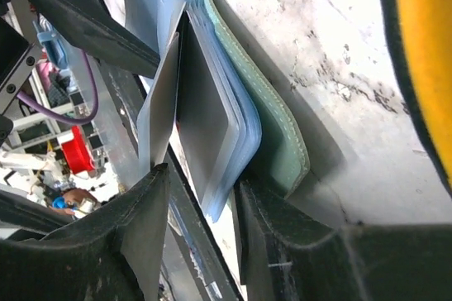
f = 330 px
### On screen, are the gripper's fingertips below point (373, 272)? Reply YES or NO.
NO.

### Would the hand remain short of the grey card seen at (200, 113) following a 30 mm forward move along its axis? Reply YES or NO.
NO.

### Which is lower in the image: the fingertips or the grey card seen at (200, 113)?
The fingertips.

